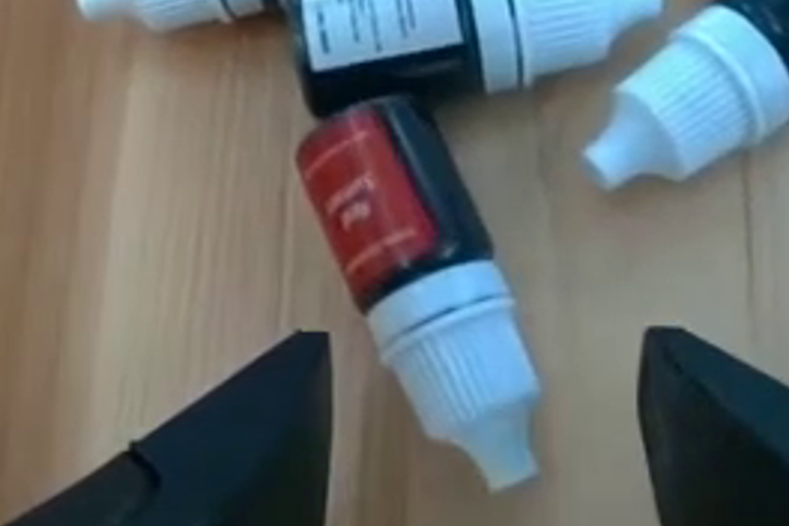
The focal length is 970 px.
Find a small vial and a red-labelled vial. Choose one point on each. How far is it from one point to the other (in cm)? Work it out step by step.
Small vial: pixel (440, 31), depth: about 12.1 cm
Red-labelled vial: pixel (393, 204), depth: about 11.5 cm
Difference in the image plane: about 2.2 cm
Depth difference = 12.1 - 11.5 = 0.6 cm
Straight-line distance = sqrt(difference in the image plane^2 + depth difference^2) = sqrt(2.2^2 + 0.6^2) = 2.3 cm
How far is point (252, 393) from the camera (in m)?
0.087
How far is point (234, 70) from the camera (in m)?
0.142
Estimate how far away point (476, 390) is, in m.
0.110
